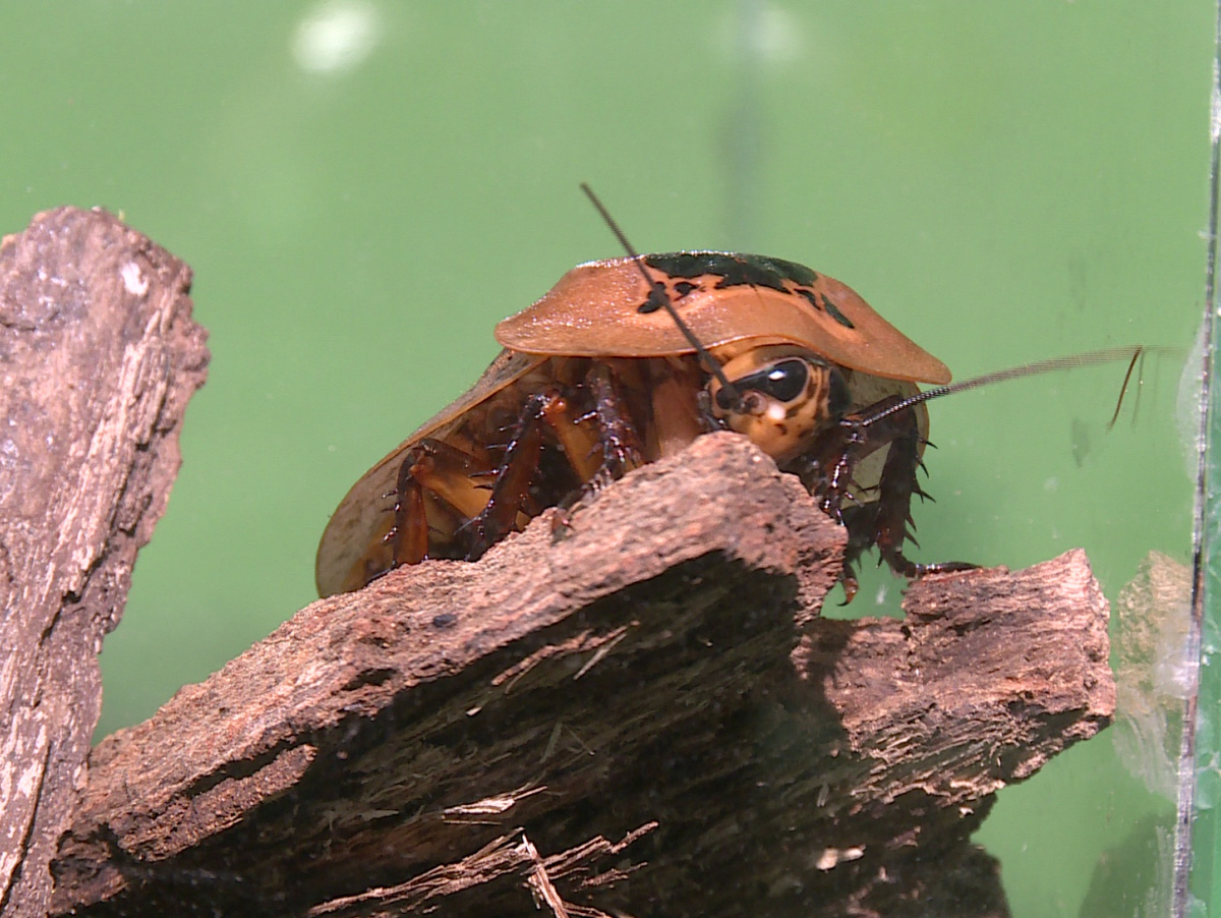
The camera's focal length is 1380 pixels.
(1) Looking at this photo, what's the depth of point (2, 637)? No need to be exact. Don't use digits.
Solution: three inches
(2) Let me check the distance from point (1219, 759) to point (2, 637). No need to be exact. Don't use digits.
Solution: three inches
(3) Depth to the cockroach near (658, 399), please. No need to be exact. Don't use digits.
Solution: three inches
(4) Point (1219, 759) — depth? No need to be exact. Don't use digits.
Solution: four inches
(5) What depth does the camera see point (61, 427) at? No need to be exact. Don't use digits.
Solution: three inches
(6) What's the camera depth reading for point (32, 478)? No need to be exact. Don't use digits.
Solution: three inches
